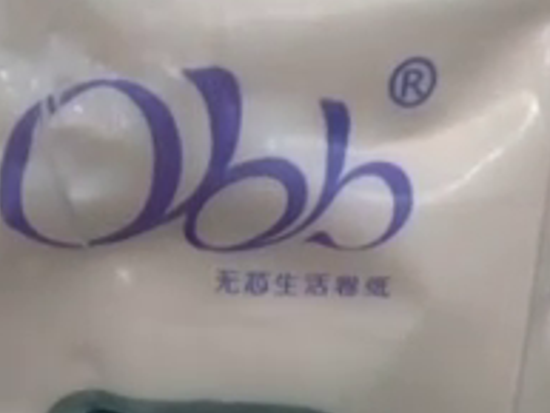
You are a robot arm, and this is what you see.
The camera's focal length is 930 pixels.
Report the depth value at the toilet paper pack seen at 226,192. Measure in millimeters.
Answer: ~85 millimeters
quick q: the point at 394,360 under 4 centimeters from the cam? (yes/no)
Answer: no
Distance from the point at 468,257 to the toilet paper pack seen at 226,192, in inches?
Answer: ~0.9 inches
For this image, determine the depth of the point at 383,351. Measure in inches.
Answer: ~3.6 inches
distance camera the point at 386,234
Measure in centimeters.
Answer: ~8.8 centimeters
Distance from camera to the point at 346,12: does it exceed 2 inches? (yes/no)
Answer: yes
